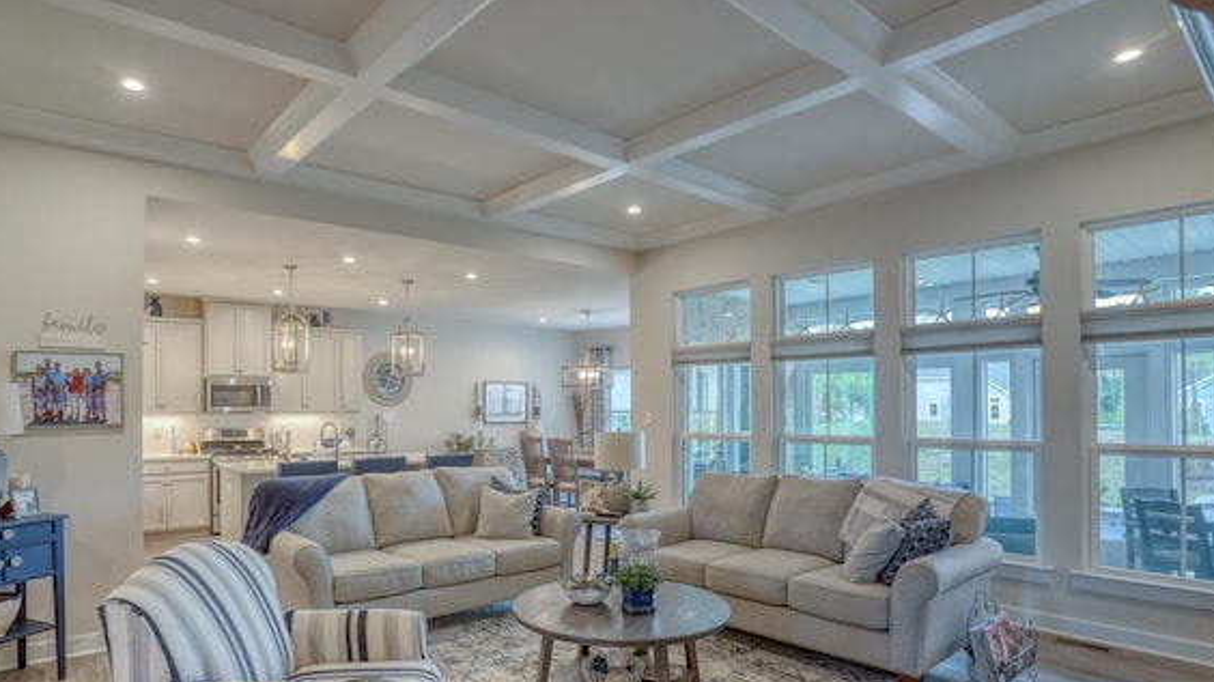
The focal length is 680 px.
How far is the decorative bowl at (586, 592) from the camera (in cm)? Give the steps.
Opposite edges: (561, 586), (611, 585)
Physical span ≈ 23.0 cm
Span in the image = √((611 − 561)² + (586 − 585)²) = 50 px
Depth = focal length × physical span ÷ span in the image = 680 × 23.0 ÷ 50 = 312.8 cm
